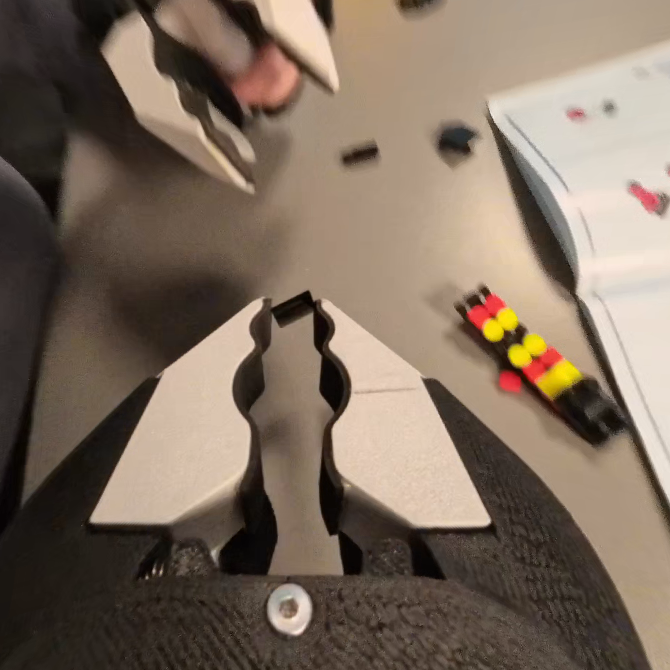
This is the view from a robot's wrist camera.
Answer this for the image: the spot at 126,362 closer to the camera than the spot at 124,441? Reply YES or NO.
NO
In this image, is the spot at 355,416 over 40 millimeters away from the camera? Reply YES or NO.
YES
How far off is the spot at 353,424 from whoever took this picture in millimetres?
84
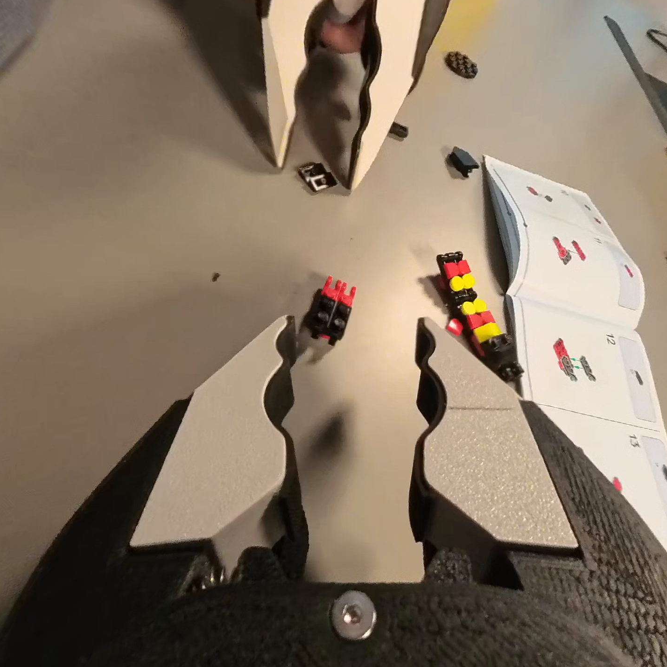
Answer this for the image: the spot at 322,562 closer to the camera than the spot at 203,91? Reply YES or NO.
YES
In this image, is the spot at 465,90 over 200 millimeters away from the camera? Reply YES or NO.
YES
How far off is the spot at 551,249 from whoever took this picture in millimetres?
230
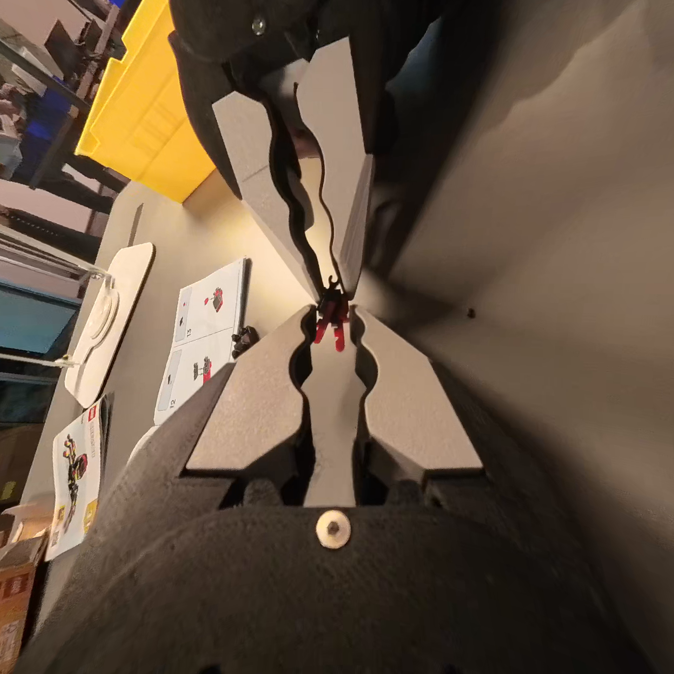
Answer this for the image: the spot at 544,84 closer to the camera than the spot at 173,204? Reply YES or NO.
YES
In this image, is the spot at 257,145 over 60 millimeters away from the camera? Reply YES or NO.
YES
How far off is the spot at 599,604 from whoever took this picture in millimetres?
45
